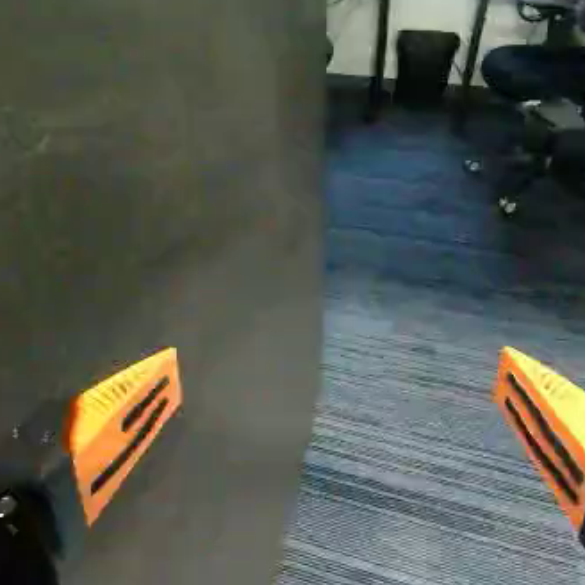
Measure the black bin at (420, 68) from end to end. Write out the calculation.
Actual size ~ 31.2 cm
Opposite edges: (399, 68), (451, 70)
Size in pixels = sqrt((451 - 399)**2 + (70 - 68)**2) = 52 px
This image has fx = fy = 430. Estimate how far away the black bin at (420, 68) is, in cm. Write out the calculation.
Distance from the camera = focal length * actual size / size in pixels = 430 * 31.2 / 52 = 258.0 cm
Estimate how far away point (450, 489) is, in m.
0.933
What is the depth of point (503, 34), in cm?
250.8
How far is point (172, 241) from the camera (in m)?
0.267
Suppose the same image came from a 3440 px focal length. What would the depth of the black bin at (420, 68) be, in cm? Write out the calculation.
Distance from the camera = focal length * actual size / size in pixels = 3440 * 31.2 / 52 = 2064.0 cm
